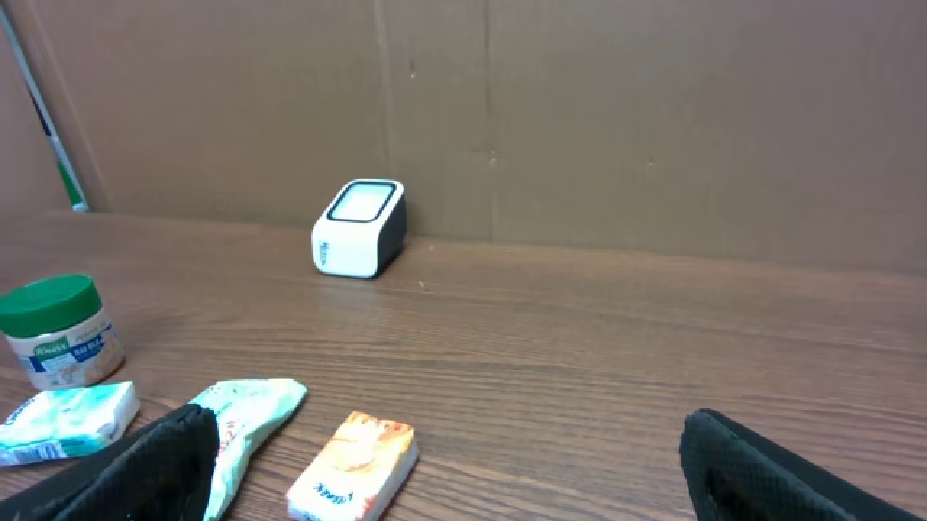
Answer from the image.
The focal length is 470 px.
Input: Nudging the teal packet at pixel <68, 421> so it sits further from the image's vertical centre line means moving it which way, left or right?
[A] right
[B] left
Output: B
Input: If the photo were rotated 180 degrees, which side would the teal packet at pixel <68, 421> end up on, right or left?
[A] left
[B] right
Output: B
